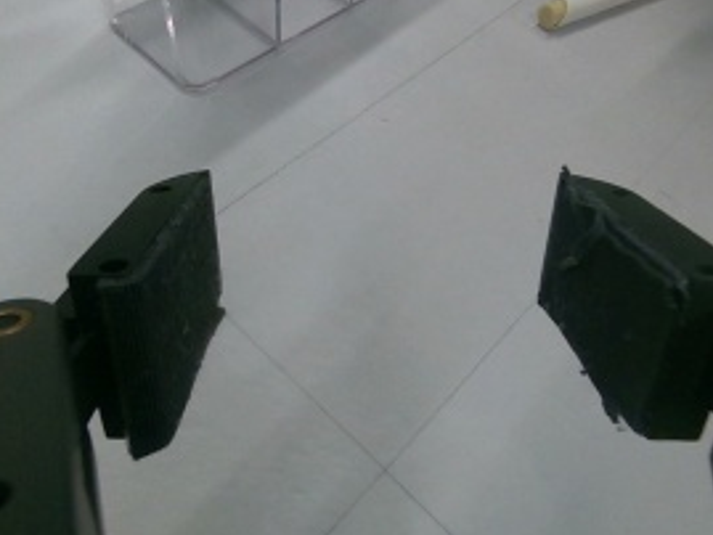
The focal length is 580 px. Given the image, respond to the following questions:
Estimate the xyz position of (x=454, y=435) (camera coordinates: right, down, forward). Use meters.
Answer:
(0.026, 0.045, 0.156)

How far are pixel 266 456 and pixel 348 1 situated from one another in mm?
190

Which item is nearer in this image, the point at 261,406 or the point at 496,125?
the point at 261,406

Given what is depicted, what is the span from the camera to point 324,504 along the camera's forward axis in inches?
5.63

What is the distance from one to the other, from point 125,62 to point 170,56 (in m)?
0.017

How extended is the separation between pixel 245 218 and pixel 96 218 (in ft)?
0.153

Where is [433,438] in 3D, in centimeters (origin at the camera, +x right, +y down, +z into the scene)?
(2.0, 4.6, 15.5)

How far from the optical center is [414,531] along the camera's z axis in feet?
0.466

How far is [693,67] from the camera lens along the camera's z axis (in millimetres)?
250

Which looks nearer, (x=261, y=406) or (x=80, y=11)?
(x=261, y=406)

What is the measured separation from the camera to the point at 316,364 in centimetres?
16.2

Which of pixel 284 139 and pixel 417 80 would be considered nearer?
pixel 284 139

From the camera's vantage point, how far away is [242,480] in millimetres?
144

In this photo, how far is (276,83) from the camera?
220 mm

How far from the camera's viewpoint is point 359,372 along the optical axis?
16.3 cm

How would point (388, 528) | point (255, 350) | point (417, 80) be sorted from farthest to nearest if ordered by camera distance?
point (417, 80)
point (255, 350)
point (388, 528)

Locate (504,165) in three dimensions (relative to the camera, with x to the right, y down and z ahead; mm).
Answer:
(54, -37, 210)

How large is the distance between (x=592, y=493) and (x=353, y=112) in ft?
0.487

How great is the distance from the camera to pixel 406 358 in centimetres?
16.6

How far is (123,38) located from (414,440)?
0.189 metres

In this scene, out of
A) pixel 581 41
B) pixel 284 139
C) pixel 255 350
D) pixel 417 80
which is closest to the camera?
pixel 255 350

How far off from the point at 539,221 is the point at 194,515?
0.140 meters

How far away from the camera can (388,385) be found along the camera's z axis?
16.1 cm
